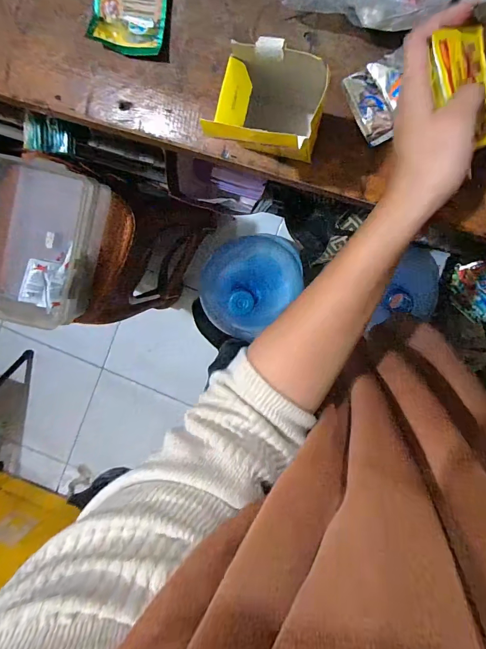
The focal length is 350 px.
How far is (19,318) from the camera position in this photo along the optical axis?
780 mm

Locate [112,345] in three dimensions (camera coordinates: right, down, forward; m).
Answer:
(-0.458, 0.051, 1.402)

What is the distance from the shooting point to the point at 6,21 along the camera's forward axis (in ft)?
0.929

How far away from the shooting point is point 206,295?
37.27 inches

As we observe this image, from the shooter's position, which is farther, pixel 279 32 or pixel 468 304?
pixel 468 304

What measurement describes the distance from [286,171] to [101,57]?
0.608 feet

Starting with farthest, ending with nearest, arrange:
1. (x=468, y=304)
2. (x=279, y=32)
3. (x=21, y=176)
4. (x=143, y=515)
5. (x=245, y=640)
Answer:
(x=468, y=304), (x=21, y=176), (x=279, y=32), (x=143, y=515), (x=245, y=640)

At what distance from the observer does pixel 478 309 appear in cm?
97.3

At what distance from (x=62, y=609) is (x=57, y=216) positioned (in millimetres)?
672

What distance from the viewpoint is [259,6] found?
246 mm

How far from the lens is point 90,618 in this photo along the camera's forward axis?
0.622 feet

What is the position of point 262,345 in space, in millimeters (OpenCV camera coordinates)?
(18, 13, 293)

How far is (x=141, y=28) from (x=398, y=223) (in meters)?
0.265

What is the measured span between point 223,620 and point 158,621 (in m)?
0.031

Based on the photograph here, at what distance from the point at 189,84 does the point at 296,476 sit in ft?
1.026

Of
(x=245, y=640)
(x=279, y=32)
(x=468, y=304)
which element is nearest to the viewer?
(x=245, y=640)

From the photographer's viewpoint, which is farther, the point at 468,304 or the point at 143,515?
the point at 468,304

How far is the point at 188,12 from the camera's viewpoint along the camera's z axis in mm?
257

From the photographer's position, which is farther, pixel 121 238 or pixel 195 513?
pixel 121 238

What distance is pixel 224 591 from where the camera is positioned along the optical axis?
0.586 ft

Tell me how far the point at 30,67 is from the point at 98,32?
6.8 cm

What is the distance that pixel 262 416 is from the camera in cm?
28.5

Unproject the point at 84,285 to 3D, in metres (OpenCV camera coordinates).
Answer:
(-0.286, -0.084, 0.697)
